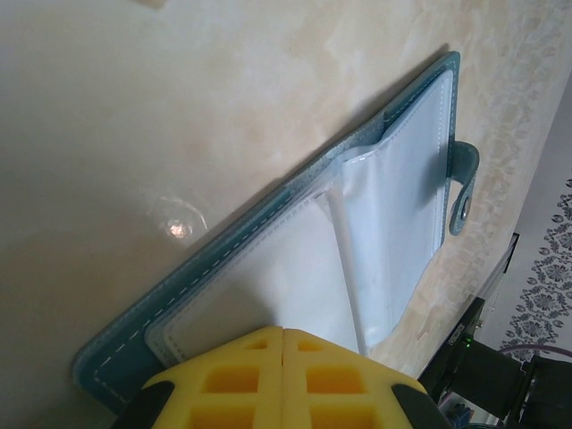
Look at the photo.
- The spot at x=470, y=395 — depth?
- About 14.4 inches.
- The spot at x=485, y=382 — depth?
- About 13.9 inches.
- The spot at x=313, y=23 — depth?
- About 3.1 inches.
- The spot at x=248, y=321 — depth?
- About 3.6 inches.
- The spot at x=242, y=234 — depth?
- About 3.2 inches.
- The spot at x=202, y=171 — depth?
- About 2.7 inches.
